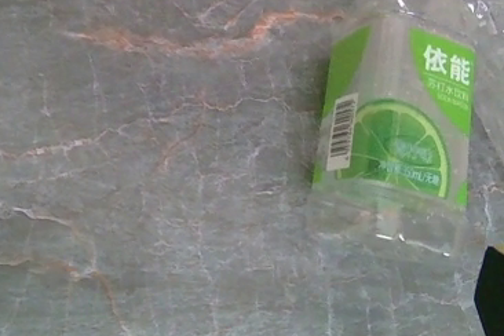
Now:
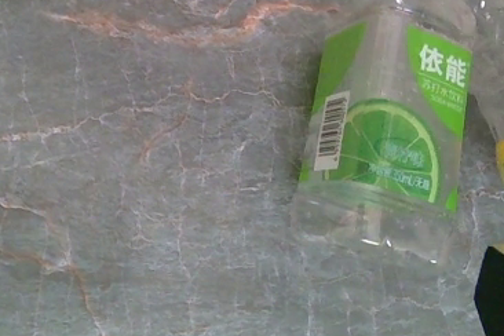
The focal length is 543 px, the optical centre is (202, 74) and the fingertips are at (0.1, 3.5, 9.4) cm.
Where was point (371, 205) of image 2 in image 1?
[383, 202]
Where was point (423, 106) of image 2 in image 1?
[429, 104]
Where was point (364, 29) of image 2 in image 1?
[368, 33]
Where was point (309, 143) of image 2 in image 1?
[320, 146]
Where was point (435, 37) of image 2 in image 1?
[438, 38]
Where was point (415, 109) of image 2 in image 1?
[421, 107]
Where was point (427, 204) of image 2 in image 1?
[438, 199]
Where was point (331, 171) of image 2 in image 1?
[343, 170]
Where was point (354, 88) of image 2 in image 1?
[362, 90]
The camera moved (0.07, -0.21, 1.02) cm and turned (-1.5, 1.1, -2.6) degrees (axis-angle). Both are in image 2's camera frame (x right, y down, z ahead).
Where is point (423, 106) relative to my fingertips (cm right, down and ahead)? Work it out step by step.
Match in image 1: (429, 104)
Lens distortion: small
Without the rotation = (429, 104) rotated by (1.5, -1.1, 2.6) degrees = (415, 100)
Shift in x = 415 - 423 = -8 px, too small to triangulate
Estimated depth ≈ 22.1 cm
Right of the camera = (x - centre x) · depth / focal length = (423 - 202) · 22.1 / 543 = 9.0 cm
Down from the camera = (y - centre y) · depth / focal length = (106 - 74) · 22.1 / 543 = 1.3 cm
From the fingertips = (right, down, depth) - fingertips = (9.0, 1.3, 22.1) - (0.1, 3.5, 9.4) = (8.9, -2.2, 12.7) cm
Between the fingers? no
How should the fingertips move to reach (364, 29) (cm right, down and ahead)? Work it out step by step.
Match in image 1: (368, 33)
Lens distortion: small
Without the rotation = (368, 33) rotated by (1.5, -1.1, 2.6) degrees = (359, 26)
Shift in x = 359 - 364 = -5 px, too small to triangulate
Estimated depth ≈ 23.7 cm
Right of the camera = (x - centre x) · depth / focal length = (364 - 202) · 23.7 / 543 = 7.1 cm
Down from the camera = (y - centre y) · depth / focal length = (29 - 74) · 23.7 / 543 = -2.0 cm
From the fingertips = (right, down, depth) - fingertips = (7.1, -2.0, 23.7) - (0.1, 3.5, 9.4) = (7.0, -5.5, 14.3) cm
Between the fingers? no
